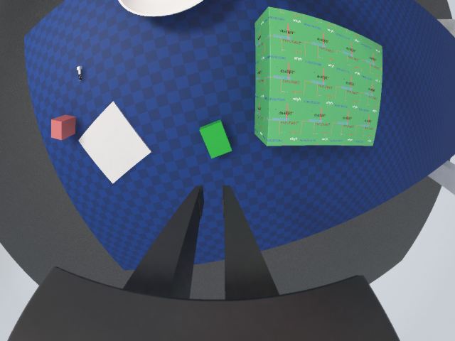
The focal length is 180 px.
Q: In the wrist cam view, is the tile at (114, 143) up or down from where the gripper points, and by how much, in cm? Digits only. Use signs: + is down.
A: -1.0
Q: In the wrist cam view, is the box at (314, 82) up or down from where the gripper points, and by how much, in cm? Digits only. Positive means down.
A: -9.9
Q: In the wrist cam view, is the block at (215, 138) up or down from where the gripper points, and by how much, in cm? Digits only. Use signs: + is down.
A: -1.1
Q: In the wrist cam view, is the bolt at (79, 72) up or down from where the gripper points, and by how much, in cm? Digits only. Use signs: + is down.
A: -14.2
